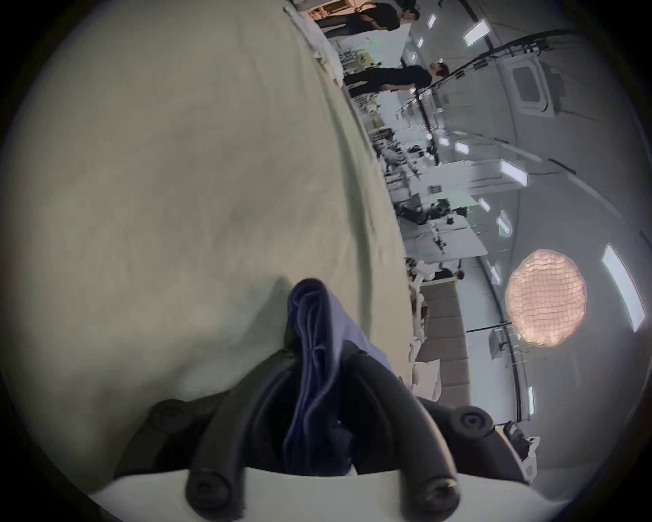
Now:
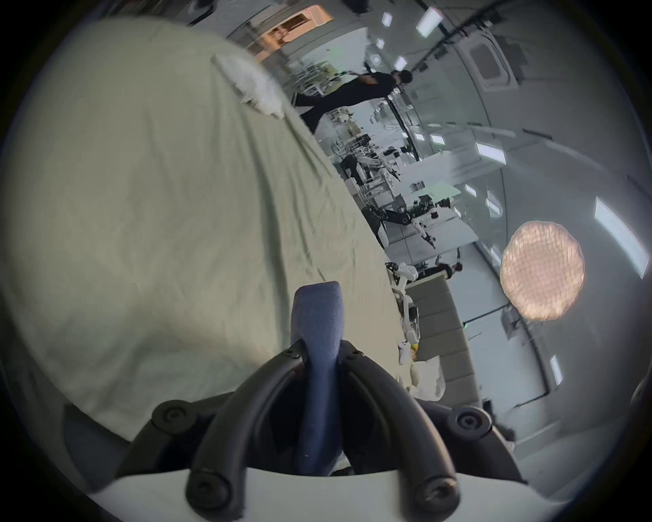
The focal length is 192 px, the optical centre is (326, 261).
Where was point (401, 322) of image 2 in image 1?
[412, 319]
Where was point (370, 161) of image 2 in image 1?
[393, 155]
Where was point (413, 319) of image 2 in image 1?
[422, 319]
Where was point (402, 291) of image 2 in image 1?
[416, 288]
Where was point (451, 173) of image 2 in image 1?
[470, 183]
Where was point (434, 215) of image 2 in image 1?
[449, 221]
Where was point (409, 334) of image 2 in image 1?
[418, 333]
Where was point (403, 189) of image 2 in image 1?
[421, 189]
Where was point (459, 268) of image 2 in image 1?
[461, 278]
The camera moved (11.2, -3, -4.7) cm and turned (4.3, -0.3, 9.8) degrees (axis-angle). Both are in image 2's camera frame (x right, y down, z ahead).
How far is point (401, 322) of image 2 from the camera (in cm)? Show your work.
In image 1: (412, 319)
Lens distortion: too large to triangulate
Estimated depth ≈ 99.1 cm
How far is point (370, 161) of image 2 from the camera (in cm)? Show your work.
In image 1: (393, 155)
Lens distortion: too large to triangulate
Estimated depth ≈ 367.8 cm
